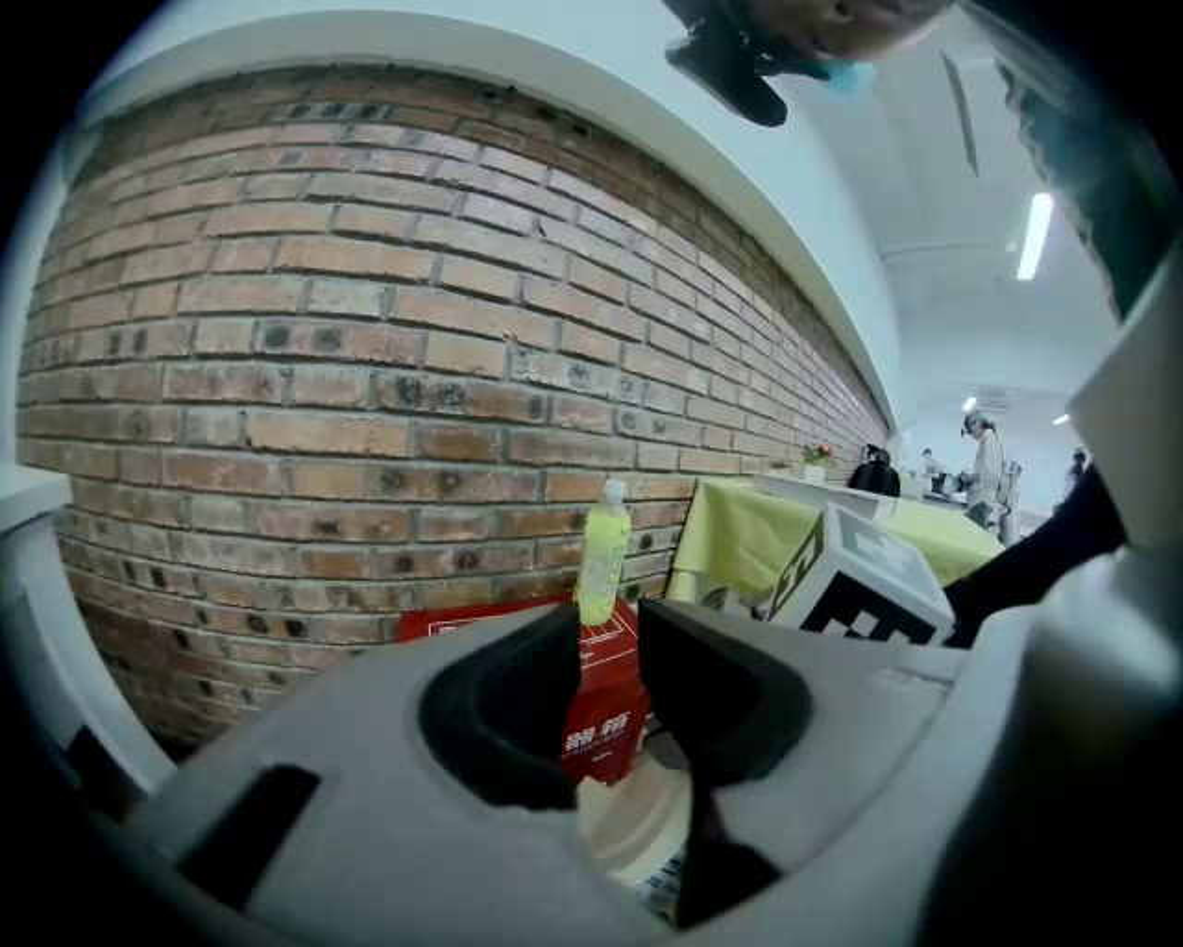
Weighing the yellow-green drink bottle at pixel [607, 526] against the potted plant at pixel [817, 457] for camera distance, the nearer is the yellow-green drink bottle.
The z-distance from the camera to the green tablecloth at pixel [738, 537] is 50cm.
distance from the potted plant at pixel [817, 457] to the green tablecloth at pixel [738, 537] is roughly 49cm
